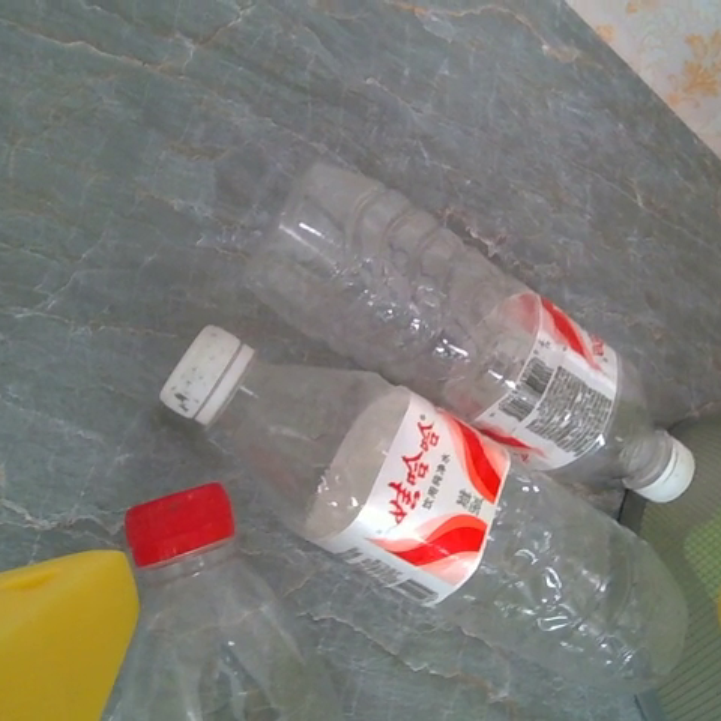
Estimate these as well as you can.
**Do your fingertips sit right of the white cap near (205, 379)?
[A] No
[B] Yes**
B

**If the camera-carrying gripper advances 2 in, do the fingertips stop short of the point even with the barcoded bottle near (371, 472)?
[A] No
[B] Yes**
B

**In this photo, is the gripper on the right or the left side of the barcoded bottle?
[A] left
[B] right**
B

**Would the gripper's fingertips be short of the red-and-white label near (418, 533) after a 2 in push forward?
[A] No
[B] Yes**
B

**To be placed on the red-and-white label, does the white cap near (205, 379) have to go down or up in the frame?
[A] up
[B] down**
B

